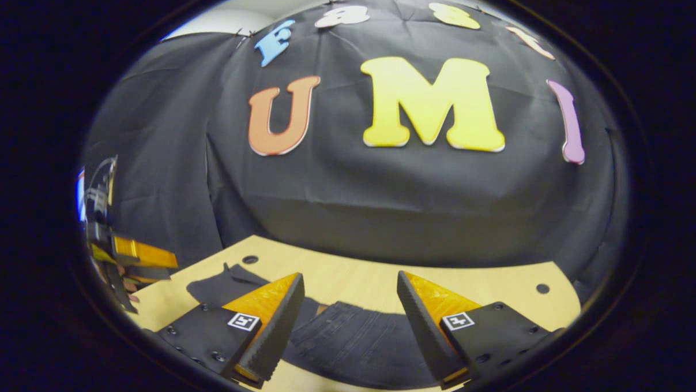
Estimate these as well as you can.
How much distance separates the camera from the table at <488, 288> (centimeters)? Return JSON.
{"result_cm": 29.7}
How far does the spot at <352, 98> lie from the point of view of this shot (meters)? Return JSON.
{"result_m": 0.468}
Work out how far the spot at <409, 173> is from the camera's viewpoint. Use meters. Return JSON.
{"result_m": 0.429}
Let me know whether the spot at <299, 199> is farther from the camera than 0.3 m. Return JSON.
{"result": true}
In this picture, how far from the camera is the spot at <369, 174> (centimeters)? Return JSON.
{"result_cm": 46.3}
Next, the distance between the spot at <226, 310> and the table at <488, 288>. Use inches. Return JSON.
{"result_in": 19.8}
